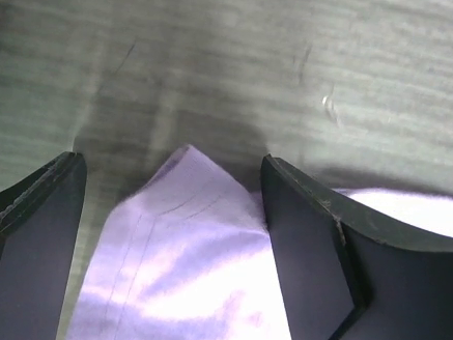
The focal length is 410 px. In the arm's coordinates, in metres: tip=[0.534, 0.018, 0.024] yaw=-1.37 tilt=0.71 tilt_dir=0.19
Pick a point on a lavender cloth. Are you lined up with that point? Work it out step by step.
Lavender cloth: pixel (181, 284)
Going straight down, the gripper lands at: (172, 159)
Gap right in the image ≈ 0.005 m
Gap up in the image ≈ -0.053 m
Image right, in the arm's axes = (cos(yaw), sin(yaw)) = (cos(-1.37), sin(-1.37)) = (0.199, -0.980)
Image up, in the arm's axes = (-sin(yaw), cos(yaw)) = (0.980, 0.199)
Move = gap right × image right + gap up × image up = 0.005 × (0.199, -0.980) + (-0.053) × (0.980, 0.199) = (-0.051, -0.015) m
New position = tip + move = (0.534, 0.018) + (-0.051, -0.015) = (0.483, 0.003) m
Distance to move = √((-0.051)² + (-0.015)²) = 0.053 m
Lined up (within 0.02 m)? 0.053 ≥ 0.02, so no
